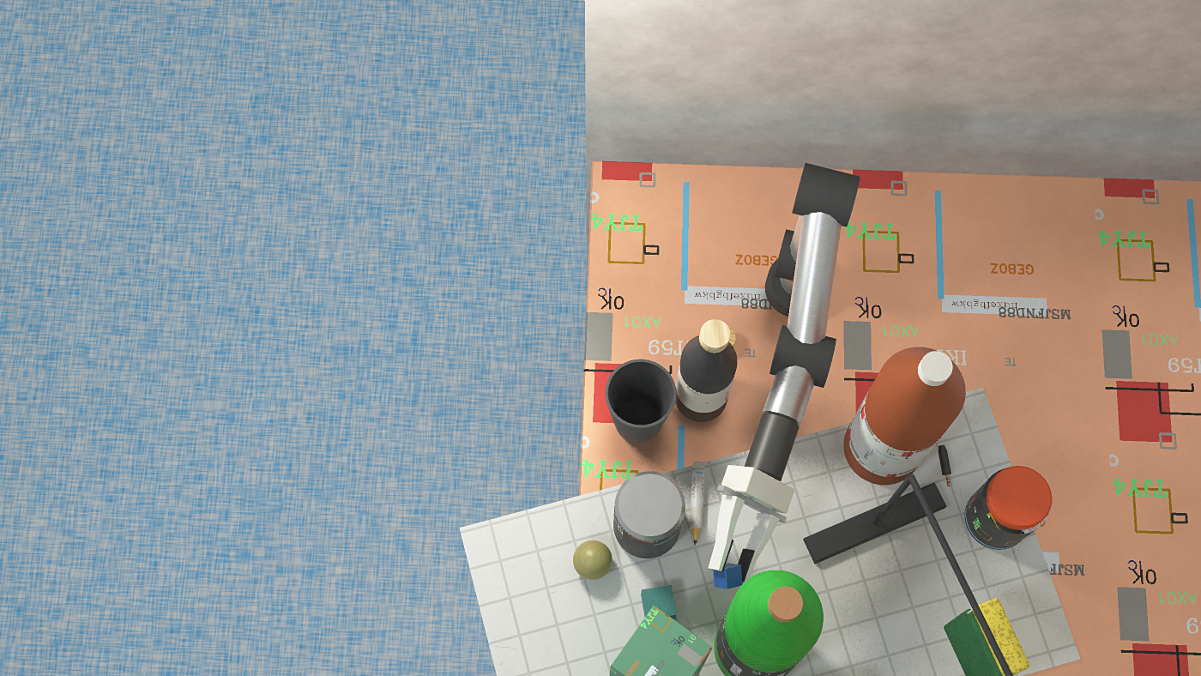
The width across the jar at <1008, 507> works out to 0.07m.
